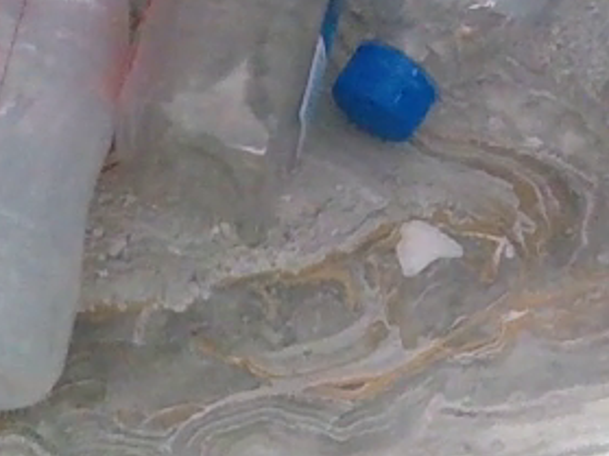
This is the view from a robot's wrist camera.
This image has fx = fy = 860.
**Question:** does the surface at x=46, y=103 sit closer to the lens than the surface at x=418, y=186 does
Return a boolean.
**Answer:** true

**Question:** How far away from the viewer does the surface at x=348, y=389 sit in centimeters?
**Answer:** 26.7

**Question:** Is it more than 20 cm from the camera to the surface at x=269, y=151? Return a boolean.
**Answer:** true

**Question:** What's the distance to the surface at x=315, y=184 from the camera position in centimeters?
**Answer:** 28.9

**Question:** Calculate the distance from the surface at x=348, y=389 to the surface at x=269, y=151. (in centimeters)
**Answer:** 7.7

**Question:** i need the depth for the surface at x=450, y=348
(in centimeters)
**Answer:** 27.2

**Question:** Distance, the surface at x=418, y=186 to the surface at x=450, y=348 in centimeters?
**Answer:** 5.6

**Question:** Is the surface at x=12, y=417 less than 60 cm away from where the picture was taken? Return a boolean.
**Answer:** true

